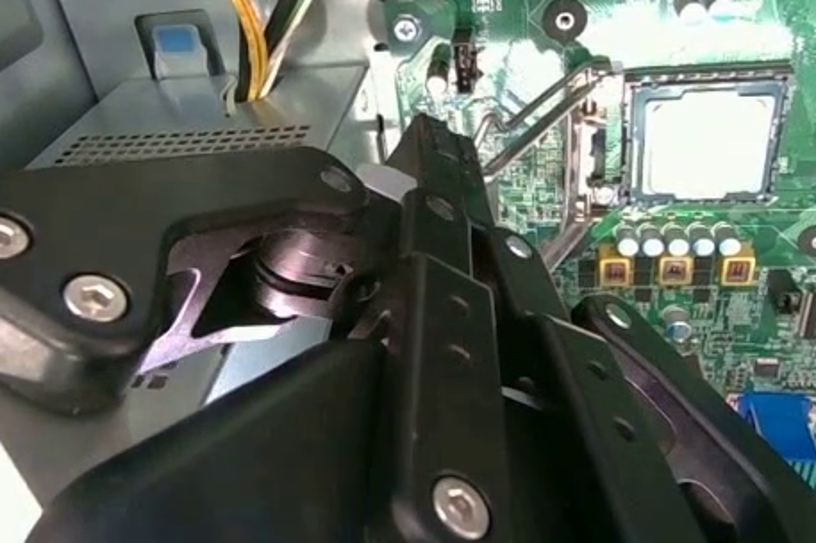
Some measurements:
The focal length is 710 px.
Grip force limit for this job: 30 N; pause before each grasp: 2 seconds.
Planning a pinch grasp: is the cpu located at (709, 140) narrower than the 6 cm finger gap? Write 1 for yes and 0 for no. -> 1
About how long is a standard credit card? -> About 8.6 cm
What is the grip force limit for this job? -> 30 N
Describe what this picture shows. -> A black robotic gripper reaches over the inside of an open computer case, with a green circuit board and a square processor socket at the upper right.
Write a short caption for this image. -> Robot gripper above a computer motherboard
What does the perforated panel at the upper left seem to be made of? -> It seems to be made of bare grey sheet metal.
